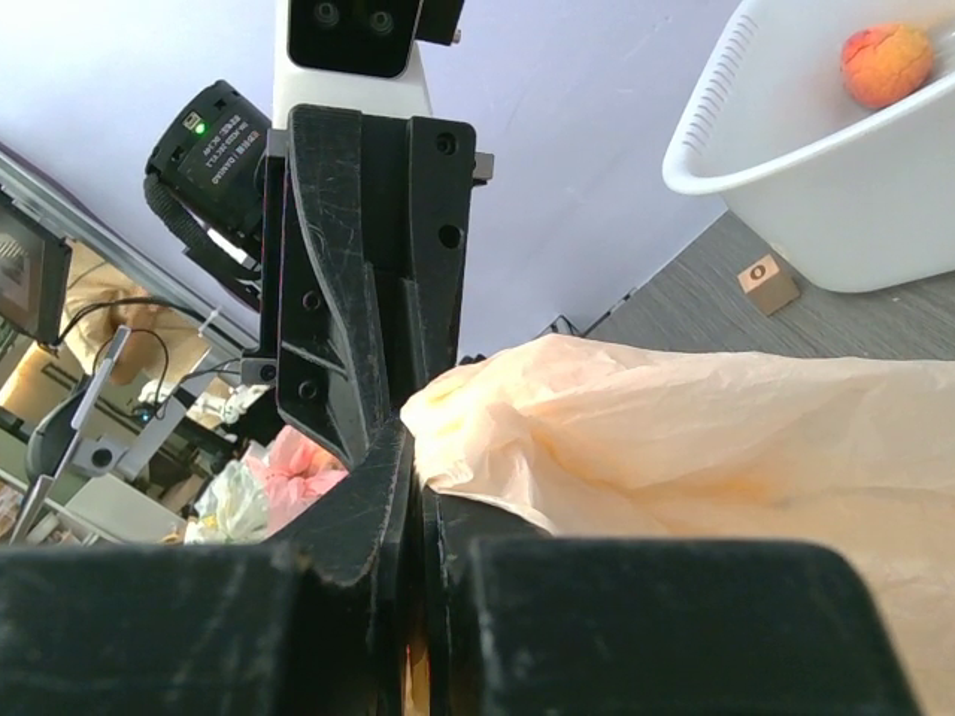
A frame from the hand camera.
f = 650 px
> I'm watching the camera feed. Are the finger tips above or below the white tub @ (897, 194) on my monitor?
Below.
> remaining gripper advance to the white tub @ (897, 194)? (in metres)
0.217 metres.
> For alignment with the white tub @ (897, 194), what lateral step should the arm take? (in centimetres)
26.4 centimetres to the right.
